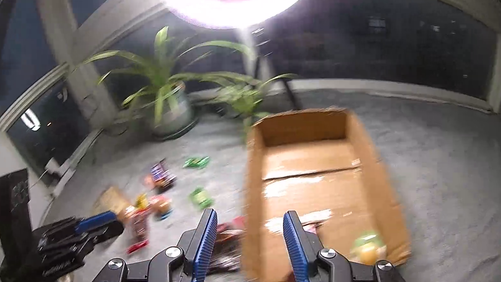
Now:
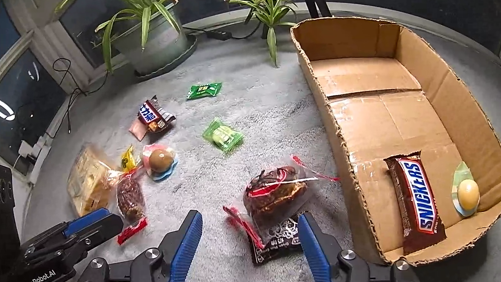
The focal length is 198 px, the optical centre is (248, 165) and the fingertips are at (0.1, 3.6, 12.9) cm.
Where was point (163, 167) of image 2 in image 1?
[163, 212]
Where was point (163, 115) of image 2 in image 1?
[167, 176]
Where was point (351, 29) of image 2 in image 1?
[303, 121]
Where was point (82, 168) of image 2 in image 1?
[107, 201]
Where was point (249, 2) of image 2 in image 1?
[234, 94]
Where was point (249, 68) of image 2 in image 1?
[230, 148]
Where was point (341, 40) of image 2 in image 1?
[294, 130]
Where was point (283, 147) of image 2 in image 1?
[234, 211]
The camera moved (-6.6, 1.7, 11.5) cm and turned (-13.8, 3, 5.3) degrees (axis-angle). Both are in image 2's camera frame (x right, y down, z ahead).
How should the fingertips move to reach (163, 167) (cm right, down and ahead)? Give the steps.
Match in image 1: (163, 212)
Lens distortion: small
Without the rotation = (163, 212) rotated by (13.8, -3, -5.3) degrees = (156, 172)
Shift in x = 156 - 163 = -7 px, too small to triangulate
Depth by eye ≈ 19.9 cm
Right of the camera ≈ -9.1 cm
Down from the camera ≈ 0.3 cm
From the fingertips = (right, down, depth) - fingertips = (-9.1, 0.3, 19.9) - (0.1, 3.6, 12.9) = (-9.2, -3.3, 7.0) cm
Between the fingers? no
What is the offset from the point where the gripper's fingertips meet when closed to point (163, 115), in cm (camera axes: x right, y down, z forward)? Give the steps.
Match in image 1: (167, 176)
Lens distortion: too large to triangulate
Depth by eye ≈ 23.5 cm
Right of the camera ≈ -10.9 cm
Down from the camera ≈ -6.5 cm
From the fingertips = (right, down, depth) - fingertips = (-10.9, -6.5, 23.5) - (0.1, 3.6, 12.9) = (-11.0, -10.1, 10.6) cm
Between the fingers? no
